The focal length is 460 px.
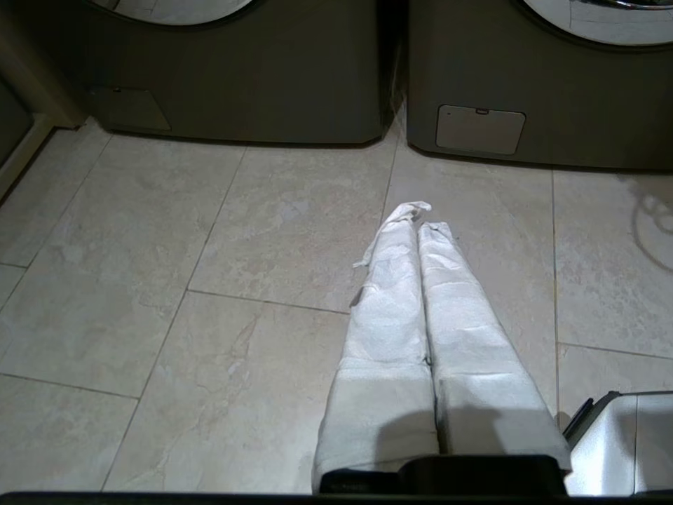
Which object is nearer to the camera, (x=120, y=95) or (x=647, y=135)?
(x=647, y=135)

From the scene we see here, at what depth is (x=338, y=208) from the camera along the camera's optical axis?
957 millimetres

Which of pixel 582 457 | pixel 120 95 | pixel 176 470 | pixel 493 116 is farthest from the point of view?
pixel 120 95

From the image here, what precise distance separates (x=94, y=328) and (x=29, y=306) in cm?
15.5

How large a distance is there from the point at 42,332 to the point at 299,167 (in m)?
0.598

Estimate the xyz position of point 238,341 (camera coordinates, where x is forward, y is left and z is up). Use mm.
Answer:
(828, 177, -161)

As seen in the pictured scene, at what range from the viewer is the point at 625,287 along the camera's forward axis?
77.8 cm

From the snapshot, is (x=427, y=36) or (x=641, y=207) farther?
(x=641, y=207)

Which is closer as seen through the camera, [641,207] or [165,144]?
[641,207]

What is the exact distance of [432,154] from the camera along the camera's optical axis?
1.001 m

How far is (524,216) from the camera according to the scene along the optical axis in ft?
2.911

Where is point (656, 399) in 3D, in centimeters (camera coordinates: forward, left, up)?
(44.4, -33.6, -15.5)

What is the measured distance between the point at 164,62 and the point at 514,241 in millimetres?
761

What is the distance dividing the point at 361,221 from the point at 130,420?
54.6 centimetres

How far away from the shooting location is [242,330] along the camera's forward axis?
33.01 inches

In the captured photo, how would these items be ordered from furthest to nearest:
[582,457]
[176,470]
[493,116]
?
[493,116], [176,470], [582,457]

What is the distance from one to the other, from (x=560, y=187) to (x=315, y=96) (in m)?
0.539

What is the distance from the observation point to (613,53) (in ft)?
2.258

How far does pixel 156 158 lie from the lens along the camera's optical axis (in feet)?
3.611

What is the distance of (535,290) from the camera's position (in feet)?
2.625

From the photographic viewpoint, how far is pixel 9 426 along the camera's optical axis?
808mm

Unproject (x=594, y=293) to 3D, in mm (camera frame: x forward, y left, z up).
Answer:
(781, -467, -74)

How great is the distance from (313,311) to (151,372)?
0.302 meters
